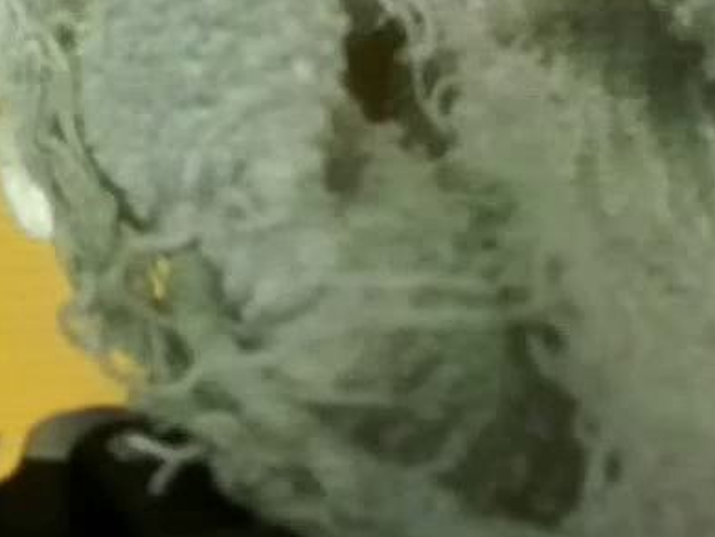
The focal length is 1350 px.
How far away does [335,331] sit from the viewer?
11.7 cm

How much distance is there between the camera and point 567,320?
0.382ft

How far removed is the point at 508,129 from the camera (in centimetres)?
12.2

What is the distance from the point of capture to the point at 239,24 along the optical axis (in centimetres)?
11.8

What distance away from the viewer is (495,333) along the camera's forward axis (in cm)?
11.8

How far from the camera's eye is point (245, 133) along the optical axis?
0.117 meters

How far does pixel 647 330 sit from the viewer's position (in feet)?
0.387

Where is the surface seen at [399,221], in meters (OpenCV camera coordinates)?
(0.004, -0.004, 0.121)

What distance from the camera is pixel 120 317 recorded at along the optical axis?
0.403 feet

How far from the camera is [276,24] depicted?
119 mm
